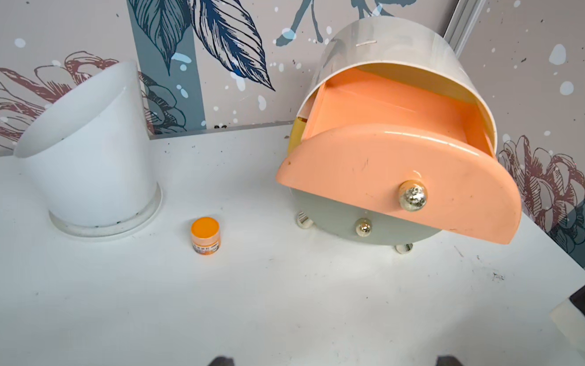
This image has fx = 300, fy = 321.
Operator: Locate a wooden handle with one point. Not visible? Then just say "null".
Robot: null
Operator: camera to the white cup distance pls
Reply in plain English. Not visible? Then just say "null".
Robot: The white cup sits about 31.9 cm away.
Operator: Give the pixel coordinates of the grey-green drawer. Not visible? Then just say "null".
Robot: (332, 224)
